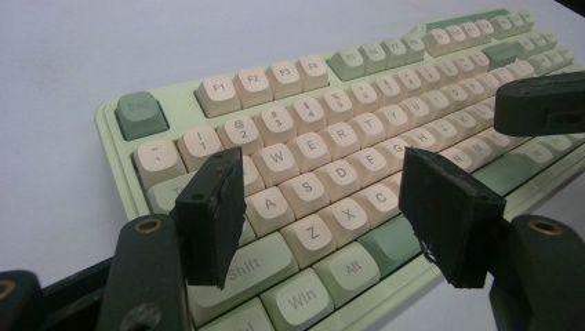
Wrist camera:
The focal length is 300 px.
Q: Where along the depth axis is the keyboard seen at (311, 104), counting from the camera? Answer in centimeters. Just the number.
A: 15.6
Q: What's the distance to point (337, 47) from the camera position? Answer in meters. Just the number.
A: 0.257
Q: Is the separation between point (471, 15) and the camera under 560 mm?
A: yes
